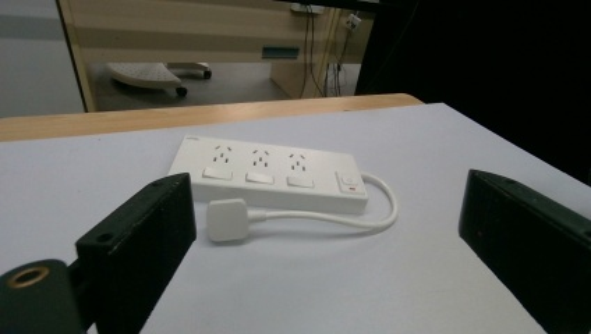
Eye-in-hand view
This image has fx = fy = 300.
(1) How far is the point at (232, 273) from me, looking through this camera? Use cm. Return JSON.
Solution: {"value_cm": 26}
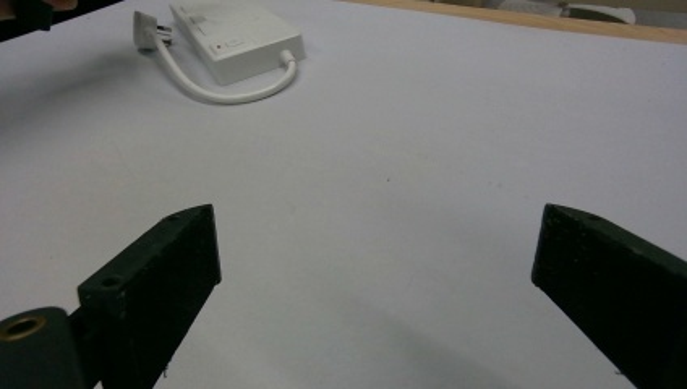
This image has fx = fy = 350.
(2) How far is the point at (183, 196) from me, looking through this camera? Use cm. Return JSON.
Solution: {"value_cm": 22}
